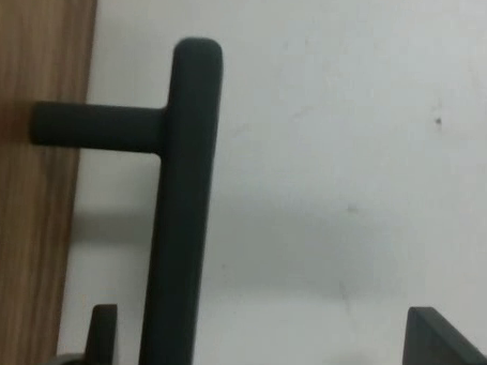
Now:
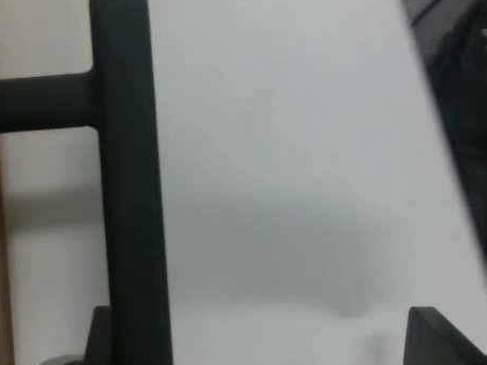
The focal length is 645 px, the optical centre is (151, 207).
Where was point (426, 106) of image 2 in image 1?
out of view
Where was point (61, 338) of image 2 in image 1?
out of view
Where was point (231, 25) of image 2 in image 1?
out of view
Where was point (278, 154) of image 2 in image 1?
out of view
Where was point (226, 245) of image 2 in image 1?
out of view
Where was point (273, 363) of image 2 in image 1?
out of view
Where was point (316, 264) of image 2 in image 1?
out of view
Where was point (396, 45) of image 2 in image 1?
out of view
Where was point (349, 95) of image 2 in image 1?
out of view
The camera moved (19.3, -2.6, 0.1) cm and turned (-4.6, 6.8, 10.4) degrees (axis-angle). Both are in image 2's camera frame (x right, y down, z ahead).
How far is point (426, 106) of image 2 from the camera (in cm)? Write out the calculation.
Match in image 1: out of view, so can't triangulate
Depth: about 22.0 cm
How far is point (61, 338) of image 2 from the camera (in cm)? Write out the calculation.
Match in image 1: out of view, so can't triangulate
Depth: about 23.8 cm
